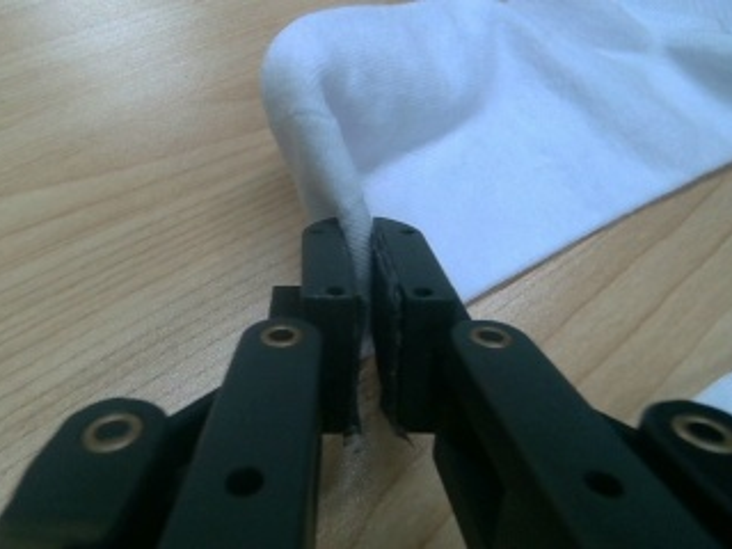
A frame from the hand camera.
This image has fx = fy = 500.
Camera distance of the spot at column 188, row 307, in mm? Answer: Depth: 109 mm.
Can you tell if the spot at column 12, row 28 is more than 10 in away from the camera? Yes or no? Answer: no
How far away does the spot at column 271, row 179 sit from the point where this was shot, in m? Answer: It's 0.128 m away.
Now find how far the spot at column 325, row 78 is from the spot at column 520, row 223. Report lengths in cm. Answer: roughly 5.5 cm
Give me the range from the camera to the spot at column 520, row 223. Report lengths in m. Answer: 0.119 m from the camera.
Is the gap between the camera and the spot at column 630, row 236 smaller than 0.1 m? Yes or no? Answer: no
